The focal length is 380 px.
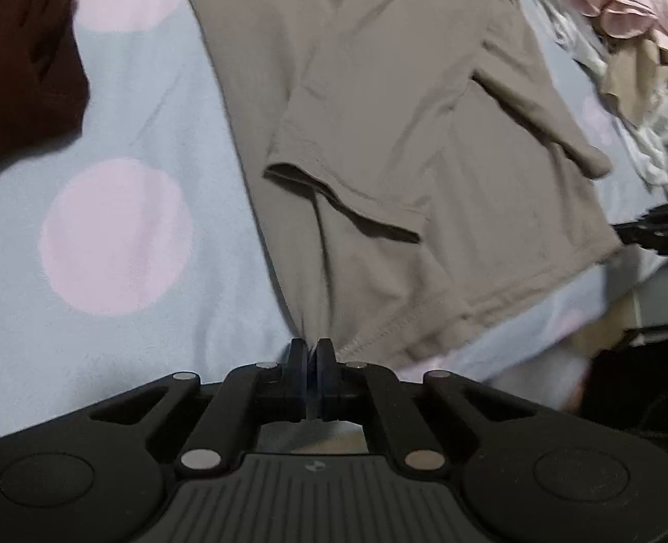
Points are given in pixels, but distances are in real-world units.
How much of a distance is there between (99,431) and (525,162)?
0.976ft

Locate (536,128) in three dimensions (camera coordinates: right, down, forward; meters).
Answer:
(0.171, -0.117, 0.270)

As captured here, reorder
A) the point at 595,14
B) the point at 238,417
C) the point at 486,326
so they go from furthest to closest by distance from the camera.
the point at 595,14 > the point at 486,326 > the point at 238,417

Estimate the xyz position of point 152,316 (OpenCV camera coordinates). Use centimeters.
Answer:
(-7.7, 2.0, 15.0)

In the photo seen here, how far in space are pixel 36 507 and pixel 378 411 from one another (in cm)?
7.0

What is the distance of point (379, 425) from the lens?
7.6cm

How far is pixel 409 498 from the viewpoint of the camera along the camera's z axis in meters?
0.05

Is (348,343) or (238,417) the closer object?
(238,417)

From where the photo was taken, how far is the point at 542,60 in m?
0.30

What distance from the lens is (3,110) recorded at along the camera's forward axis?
10.4cm

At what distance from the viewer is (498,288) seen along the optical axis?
0.22 meters

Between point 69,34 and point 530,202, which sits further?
point 530,202

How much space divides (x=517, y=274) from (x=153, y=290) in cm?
21.7

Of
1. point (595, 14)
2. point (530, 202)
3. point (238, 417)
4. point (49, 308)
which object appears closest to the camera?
point (238, 417)

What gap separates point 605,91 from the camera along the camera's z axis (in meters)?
0.37

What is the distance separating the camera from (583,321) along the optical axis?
0.30 meters

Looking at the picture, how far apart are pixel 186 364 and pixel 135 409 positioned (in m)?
0.08

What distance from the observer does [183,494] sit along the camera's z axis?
5.1cm

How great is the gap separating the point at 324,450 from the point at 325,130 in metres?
0.16

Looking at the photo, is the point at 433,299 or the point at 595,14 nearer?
the point at 433,299

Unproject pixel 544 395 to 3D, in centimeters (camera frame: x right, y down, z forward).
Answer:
(26.5, 15.7, 41.0)

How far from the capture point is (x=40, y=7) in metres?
0.11

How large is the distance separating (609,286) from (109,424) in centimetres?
41.5
